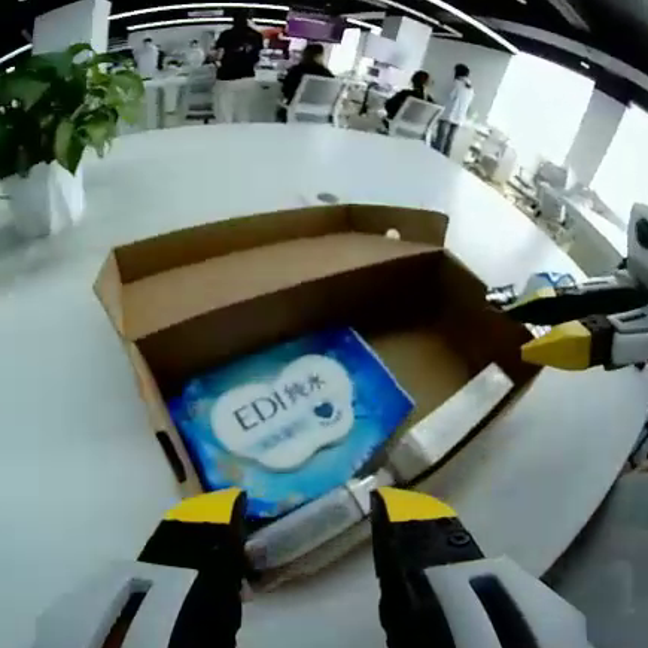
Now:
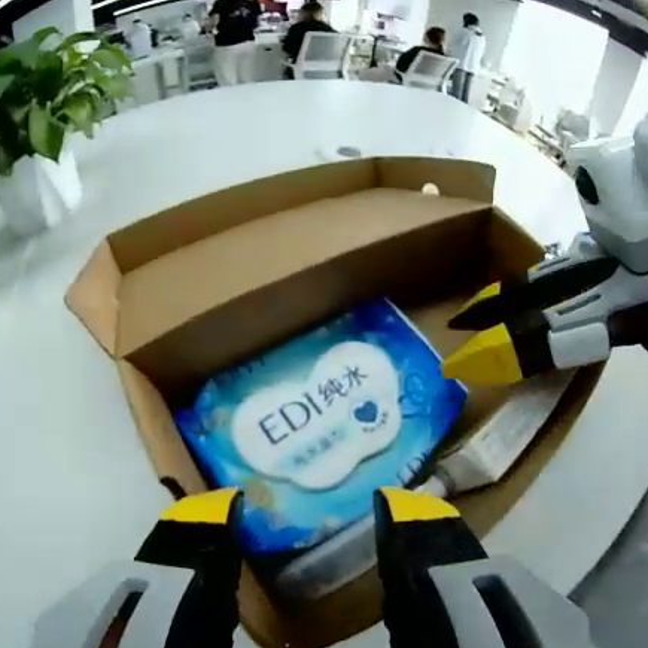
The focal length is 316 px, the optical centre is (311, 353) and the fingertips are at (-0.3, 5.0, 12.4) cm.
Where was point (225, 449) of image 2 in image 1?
[205, 432]
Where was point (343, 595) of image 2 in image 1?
[303, 563]
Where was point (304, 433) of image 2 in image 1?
[271, 423]
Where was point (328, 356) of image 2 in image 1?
[294, 365]
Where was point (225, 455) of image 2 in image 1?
[205, 437]
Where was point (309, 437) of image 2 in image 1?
[275, 426]
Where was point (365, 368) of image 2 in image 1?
[324, 376]
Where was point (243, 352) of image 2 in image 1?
[224, 355]
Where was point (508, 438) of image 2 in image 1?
[446, 432]
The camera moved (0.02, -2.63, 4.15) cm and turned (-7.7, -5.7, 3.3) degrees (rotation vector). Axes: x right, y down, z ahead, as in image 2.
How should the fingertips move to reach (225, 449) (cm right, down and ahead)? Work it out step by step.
Match in image 1: (205, 432)
Lens distortion: small
Corrected for the turn = (205, 432) rotated by (7.7, 5.7, -3.3) degrees = (244, 391)
Parallax in y = 391 − 449 = -58 px
Pixels from centre = 391 − 353 = 38 px
Depth = (focal length × move down − pixels from centre × move ahead) ÷ parallax = (316 × (-2.63) − 38 × 4.15) ÷ (-58) = (-831.08 − 157.7) ÷ (-58) = -988.78 ÷ (-58) = 17.0 cm
Right of the camera ≈ -5.0 cm
Down from the camera ≈ 5.5 cm
From the fingertips = (right, down, depth) − fingertips = (-5.0, 5.5, 17.0) − (-0.3, 5.0, 12.4) = (-4.7, 0.5, 4.6) cm
Between the fingers? no
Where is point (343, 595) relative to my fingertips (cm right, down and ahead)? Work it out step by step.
Match in image 1: (303, 563)
Lens distortion: too large to triangulate
Estimated depth ≈ 13.1 cm
Right of the camera ≈ 1.7 cm
Down from the camera ≈ 12.8 cm
From the fingertips = (right, down, depth) − fingertips = (1.7, 12.8, 13.1) − (-0.3, 5.0, 12.4) = (2.0, 7.8, 0.7) cm
Between the fingers? no
